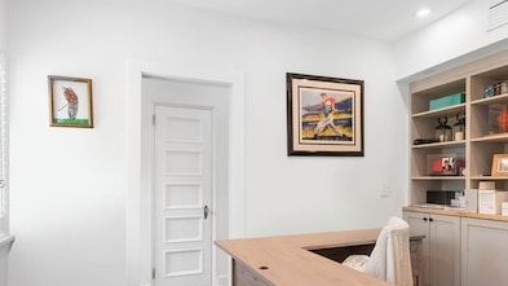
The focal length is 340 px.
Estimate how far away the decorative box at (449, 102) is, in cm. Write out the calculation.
Edges: (428, 106), (465, 96)
Physical size: about 38.3 cm
Size in the image = sqrt((465 - 428)^2 + (106 - 96)^2) = 38 px
Distance from the camera = focal length * physical size / size in the image = 340 * 38.3 / 38 = 342.7 cm
